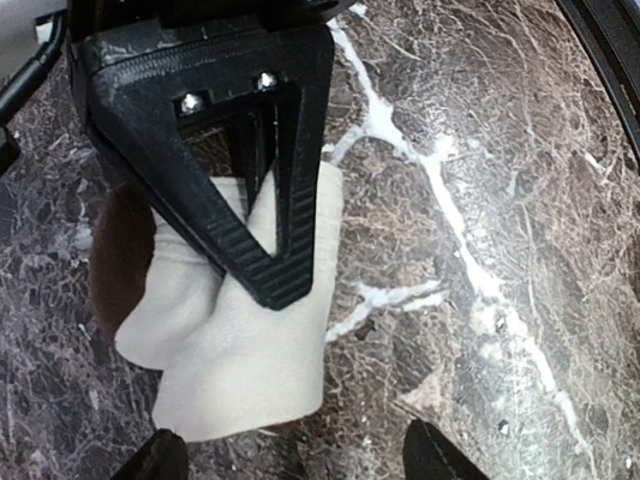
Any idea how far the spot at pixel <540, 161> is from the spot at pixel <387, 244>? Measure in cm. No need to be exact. Approx. 7 cm
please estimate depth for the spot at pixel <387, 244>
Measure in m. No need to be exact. Approx. 0.15 m
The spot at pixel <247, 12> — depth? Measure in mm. Approx. 90 mm
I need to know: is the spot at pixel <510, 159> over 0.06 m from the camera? Yes
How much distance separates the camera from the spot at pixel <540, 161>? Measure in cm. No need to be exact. Approx. 15 cm
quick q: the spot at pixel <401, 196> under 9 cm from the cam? No
